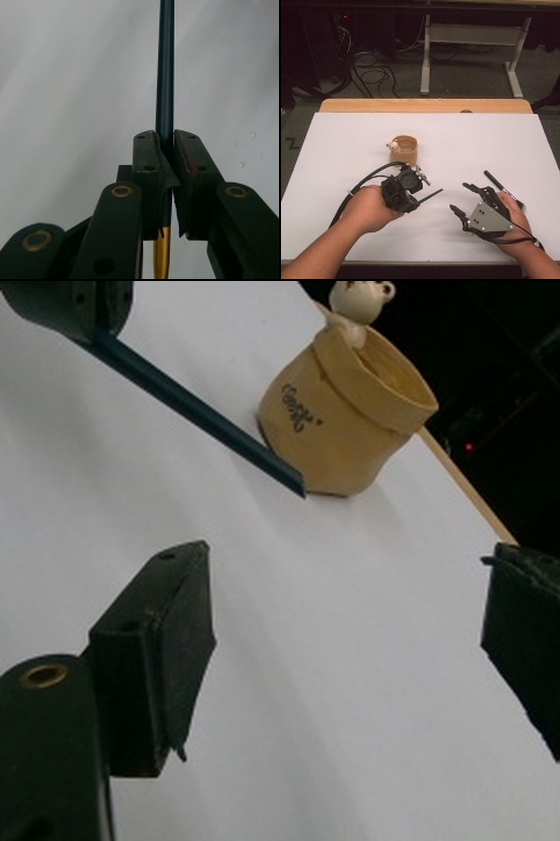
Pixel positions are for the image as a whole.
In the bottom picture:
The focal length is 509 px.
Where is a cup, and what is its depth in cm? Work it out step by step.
Pixel: (341, 415)
Edges: (306, 346), (407, 440)
Size in pixels = sqrt((407 - 306)^2 + (440 - 346)^2) = 138 px
Actual size ≈ 7.6 cm
Depth = focal length * actual size / size in pixels = 509 * 7.6 / 138 = 28.0 cm
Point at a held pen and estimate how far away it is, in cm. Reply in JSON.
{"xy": [197, 406], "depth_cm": 13.6}
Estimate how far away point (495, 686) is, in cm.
28.8
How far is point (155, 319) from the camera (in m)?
0.320
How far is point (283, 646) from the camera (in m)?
0.210
